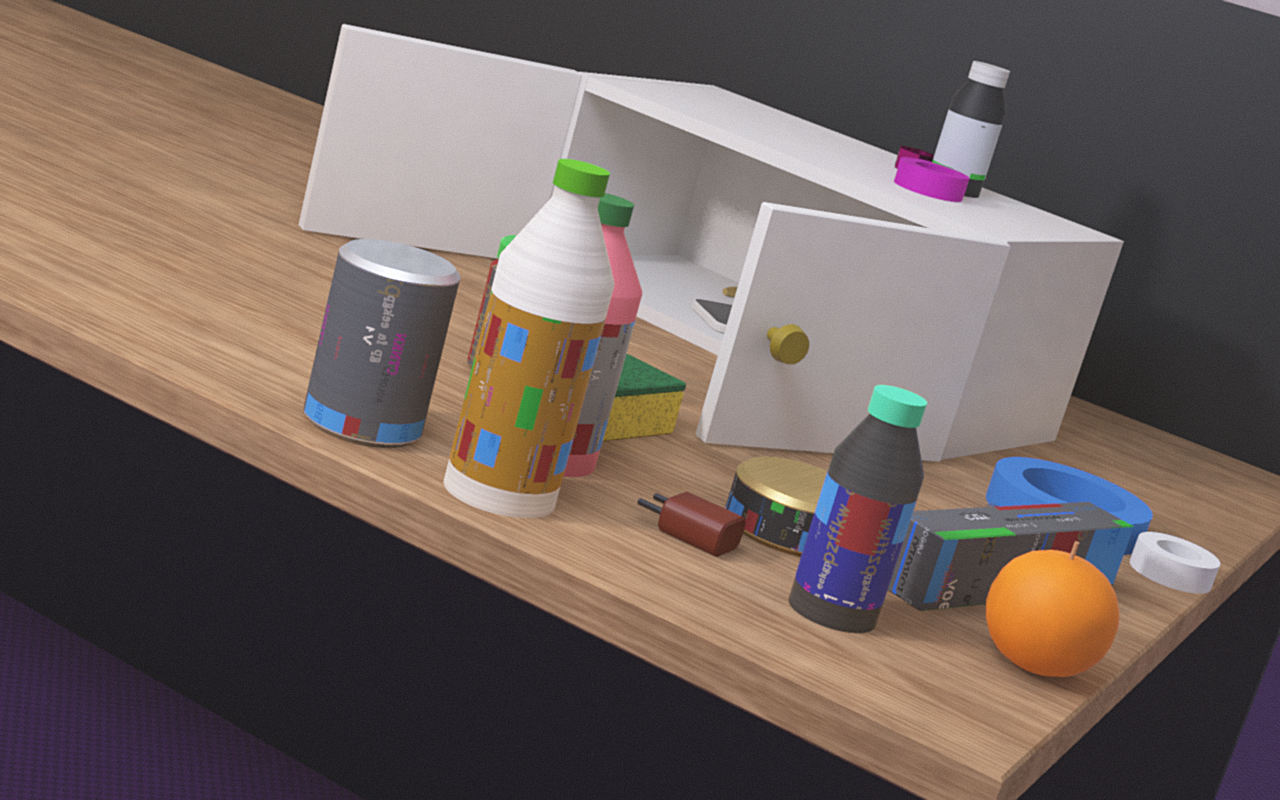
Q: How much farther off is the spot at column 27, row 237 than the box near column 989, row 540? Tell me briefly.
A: by 0.22 metres
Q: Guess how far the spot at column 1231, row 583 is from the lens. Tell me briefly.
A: It's about 1.42 metres away.
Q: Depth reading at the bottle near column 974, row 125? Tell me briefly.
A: Around 1.55 metres.
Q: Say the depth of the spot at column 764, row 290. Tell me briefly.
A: It's about 1.32 metres away.
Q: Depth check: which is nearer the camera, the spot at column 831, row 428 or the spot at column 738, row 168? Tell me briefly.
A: It looks like the spot at column 831, row 428 is nearer.
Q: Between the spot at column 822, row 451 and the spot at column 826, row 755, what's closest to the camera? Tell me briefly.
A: It's the spot at column 822, row 451.
